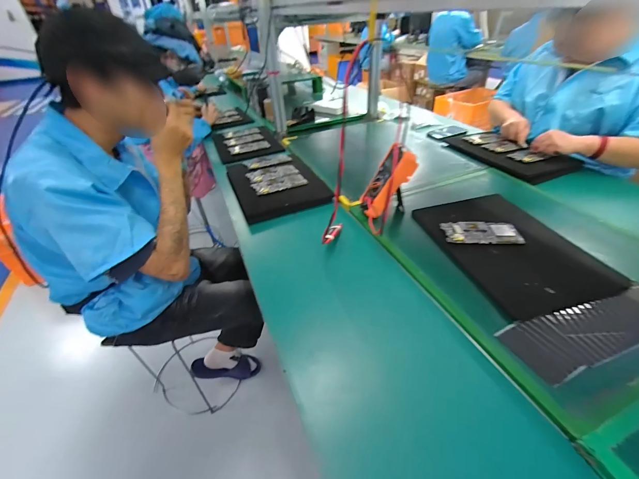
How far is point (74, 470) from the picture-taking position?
1146 mm

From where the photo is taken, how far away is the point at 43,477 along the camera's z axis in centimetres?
110.1

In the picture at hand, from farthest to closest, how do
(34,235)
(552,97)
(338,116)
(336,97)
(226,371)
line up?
(336,97)
(338,116)
(226,371)
(552,97)
(34,235)

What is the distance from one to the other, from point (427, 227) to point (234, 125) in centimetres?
97.4

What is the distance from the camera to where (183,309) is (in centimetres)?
81.5

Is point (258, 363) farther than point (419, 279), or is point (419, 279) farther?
point (258, 363)

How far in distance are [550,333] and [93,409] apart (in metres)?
1.609

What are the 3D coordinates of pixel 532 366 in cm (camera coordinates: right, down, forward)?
(30.9, 18.5, 44.2)

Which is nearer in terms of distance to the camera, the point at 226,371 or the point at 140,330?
the point at 140,330

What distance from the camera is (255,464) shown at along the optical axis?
3.848 feet

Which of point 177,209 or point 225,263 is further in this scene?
point 225,263

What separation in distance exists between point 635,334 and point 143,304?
3.177 feet

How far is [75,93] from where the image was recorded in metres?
0.552

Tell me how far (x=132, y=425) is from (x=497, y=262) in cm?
150.5

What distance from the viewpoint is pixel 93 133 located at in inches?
23.89

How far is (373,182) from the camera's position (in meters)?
0.759

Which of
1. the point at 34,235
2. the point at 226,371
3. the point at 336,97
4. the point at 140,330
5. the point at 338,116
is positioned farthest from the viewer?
the point at 336,97

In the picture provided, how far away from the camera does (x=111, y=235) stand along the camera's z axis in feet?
1.914

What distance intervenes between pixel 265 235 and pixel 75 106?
44.7 cm

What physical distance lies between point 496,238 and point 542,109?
0.622 m

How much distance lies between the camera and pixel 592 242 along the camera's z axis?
719mm

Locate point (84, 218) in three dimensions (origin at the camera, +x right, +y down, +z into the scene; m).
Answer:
(-0.433, -0.039, 0.558)

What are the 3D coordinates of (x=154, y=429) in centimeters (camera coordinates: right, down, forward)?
(-70.1, 81.1, 129.2)
